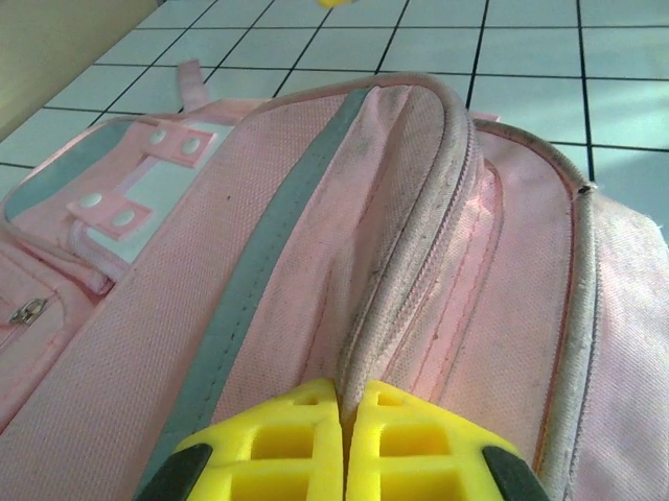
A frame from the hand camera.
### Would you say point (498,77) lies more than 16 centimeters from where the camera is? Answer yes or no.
yes

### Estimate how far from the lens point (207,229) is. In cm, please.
17.2

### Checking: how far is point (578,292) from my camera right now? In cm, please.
11.2

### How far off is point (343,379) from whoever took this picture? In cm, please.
8.3

